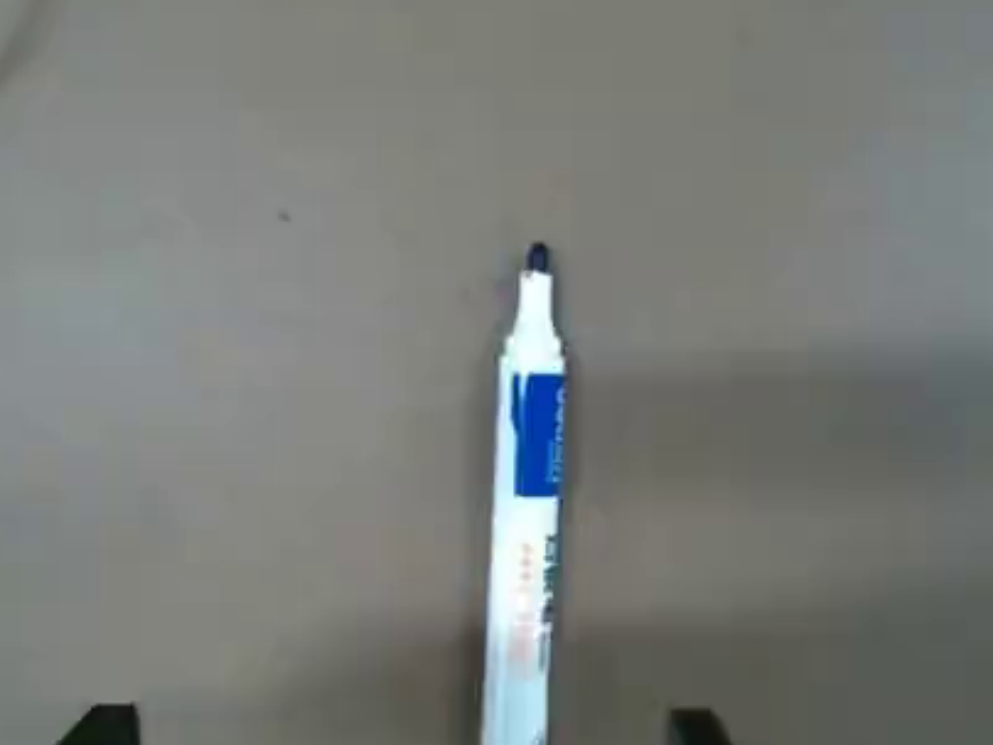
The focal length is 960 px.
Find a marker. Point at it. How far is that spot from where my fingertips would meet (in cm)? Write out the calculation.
Where the fingertips would meet: at (408, 728), depth ≈ 15.6 cm
Marker: at (519, 556), depth ≈ 22.0 cm
Forward = object depth - fingertip depth = 22.0 - 15.6 = 6.4 cm
Right of the fingertips ≈ 2.2 cm
Down from the fingertips ≈ -1.9 cm
Total distance = √(forward² + right² + down²) = √(6.4² + 2.2² + (-1.9)²) = 7.0 cm
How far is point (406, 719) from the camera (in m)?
0.23
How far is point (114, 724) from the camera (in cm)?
13.3
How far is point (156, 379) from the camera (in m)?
0.23
